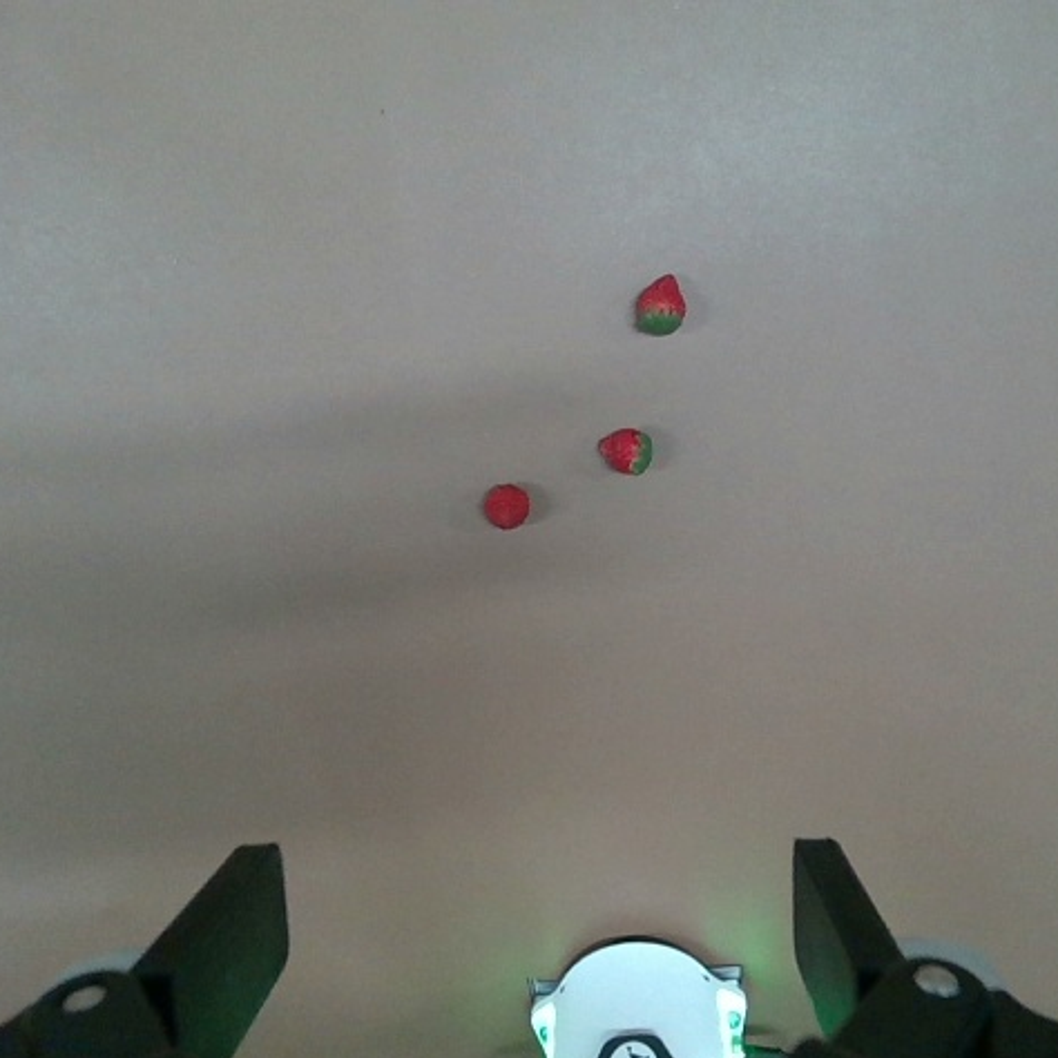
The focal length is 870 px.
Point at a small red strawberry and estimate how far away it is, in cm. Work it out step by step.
Position in the image: (659, 306)
Endpoints: (661, 277), (661, 335)
Span in the image = 335 - 277 = 58 px
Real span: about 3.7 cm
Distance = focal length * real span / span in the image = 870 * 3.7 / 58 = 55.5 cm
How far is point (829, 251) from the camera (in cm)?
56.2
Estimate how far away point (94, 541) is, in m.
0.644
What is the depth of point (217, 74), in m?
0.539
